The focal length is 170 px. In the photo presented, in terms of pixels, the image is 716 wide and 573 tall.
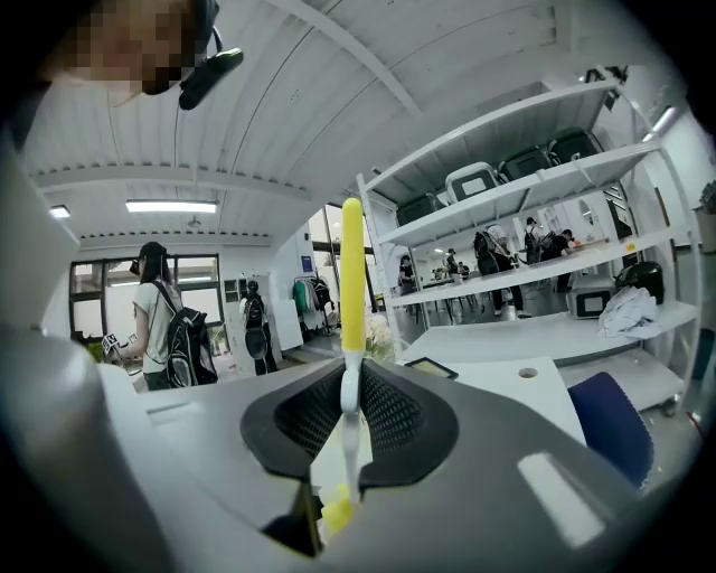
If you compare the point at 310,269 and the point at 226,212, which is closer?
the point at 226,212

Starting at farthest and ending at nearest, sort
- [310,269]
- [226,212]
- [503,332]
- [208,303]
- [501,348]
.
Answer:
[310,269], [208,303], [226,212], [503,332], [501,348]

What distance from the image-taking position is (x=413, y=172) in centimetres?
105.9

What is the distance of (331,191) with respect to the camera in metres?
2.370

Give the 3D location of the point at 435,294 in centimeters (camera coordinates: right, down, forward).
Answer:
(44.2, 6.3, 89.5)

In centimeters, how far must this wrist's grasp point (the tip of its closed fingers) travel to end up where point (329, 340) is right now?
351.7

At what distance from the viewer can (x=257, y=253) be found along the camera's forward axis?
143.63 inches

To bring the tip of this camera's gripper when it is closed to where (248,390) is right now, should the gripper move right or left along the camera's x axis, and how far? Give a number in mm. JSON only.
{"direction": "left", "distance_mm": 40}

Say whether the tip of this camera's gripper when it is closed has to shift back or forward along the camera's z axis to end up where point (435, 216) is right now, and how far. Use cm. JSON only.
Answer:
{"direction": "forward", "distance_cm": 74.1}

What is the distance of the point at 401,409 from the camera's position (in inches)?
2.55

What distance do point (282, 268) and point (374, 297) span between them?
3.735 m

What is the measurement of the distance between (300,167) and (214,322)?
3349 millimetres

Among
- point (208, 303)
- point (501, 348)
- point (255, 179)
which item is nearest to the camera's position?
point (501, 348)

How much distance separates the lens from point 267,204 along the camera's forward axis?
2603 millimetres

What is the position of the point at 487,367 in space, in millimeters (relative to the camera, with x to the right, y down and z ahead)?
(442, 285, 455)

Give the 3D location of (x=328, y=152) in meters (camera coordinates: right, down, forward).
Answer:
(-0.362, -1.670, 1.826)

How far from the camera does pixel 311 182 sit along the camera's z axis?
7.670 ft

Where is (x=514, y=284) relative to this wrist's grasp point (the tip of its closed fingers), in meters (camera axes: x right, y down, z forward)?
(0.740, -0.048, 0.515)

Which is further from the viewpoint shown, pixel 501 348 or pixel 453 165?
pixel 453 165

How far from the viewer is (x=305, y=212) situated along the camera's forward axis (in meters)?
2.870

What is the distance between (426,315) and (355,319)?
157.7cm

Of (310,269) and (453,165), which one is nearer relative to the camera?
(453,165)

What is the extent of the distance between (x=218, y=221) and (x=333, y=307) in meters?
3.317

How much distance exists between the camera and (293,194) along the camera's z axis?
233.8 centimetres

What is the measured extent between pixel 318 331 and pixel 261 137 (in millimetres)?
3817

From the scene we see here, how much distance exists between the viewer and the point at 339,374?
9.4 centimetres

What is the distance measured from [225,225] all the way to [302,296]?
2.236 meters
